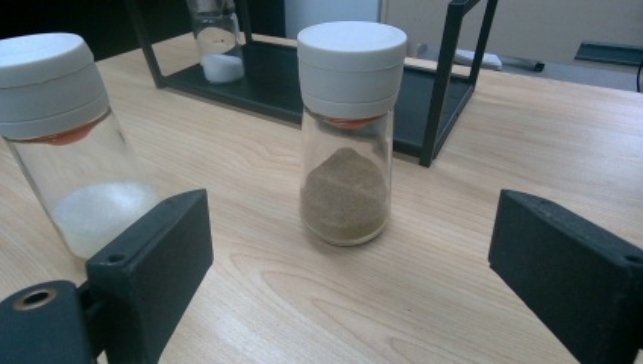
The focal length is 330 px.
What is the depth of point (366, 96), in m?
0.175
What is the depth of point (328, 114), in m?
0.186
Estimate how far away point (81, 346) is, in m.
0.047
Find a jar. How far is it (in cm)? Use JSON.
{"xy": [351, 52], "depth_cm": 16.4}
